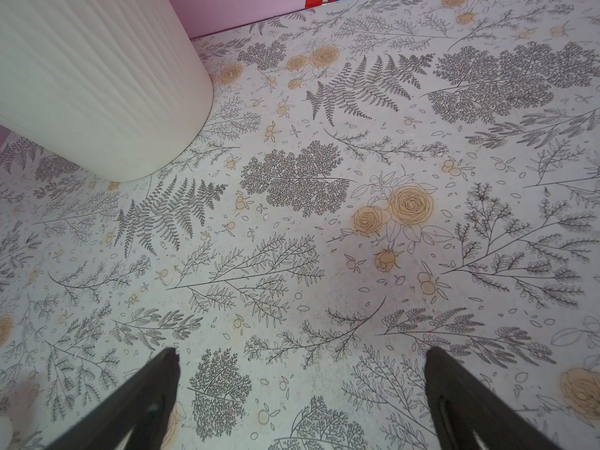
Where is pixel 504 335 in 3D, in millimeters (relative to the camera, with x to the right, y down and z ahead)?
(148, 74, 182)

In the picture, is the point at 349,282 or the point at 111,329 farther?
the point at 111,329

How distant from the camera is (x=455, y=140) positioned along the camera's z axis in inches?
9.70

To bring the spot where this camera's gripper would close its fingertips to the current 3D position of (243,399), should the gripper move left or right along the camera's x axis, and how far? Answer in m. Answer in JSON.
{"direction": "left", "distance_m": 0.046}

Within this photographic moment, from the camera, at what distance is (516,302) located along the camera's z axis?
186mm

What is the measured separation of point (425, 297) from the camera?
0.668ft

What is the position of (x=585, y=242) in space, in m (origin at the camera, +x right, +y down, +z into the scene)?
(0.216, 0.012, 0.188)

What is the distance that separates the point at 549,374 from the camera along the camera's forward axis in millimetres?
168

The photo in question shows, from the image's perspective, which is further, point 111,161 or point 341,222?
point 111,161

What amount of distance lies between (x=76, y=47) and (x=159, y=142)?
112 mm

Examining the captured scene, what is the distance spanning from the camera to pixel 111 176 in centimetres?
34.3

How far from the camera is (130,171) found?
0.331 metres

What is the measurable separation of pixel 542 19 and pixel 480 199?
0.227m

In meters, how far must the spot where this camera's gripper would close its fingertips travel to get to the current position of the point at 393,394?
0.133

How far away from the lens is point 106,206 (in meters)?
0.348

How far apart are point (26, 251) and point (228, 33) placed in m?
0.436

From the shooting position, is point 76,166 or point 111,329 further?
point 76,166

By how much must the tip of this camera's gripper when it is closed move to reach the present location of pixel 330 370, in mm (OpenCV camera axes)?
(25, 60, 108)

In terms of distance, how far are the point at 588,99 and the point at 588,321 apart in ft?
0.625

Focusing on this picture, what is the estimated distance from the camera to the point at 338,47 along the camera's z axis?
343mm

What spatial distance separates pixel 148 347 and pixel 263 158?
8.76 inches

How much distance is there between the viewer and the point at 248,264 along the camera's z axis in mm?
257

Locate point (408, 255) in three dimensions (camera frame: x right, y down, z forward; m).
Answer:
(0.094, 0.024, 0.219)

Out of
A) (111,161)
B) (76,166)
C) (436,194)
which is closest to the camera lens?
(436,194)

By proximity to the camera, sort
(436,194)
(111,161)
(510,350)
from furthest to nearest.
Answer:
(111,161) → (436,194) → (510,350)

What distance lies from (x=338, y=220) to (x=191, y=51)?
0.288 metres

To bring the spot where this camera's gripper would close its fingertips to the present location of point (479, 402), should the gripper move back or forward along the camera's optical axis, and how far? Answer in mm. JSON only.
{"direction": "back", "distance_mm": 28}
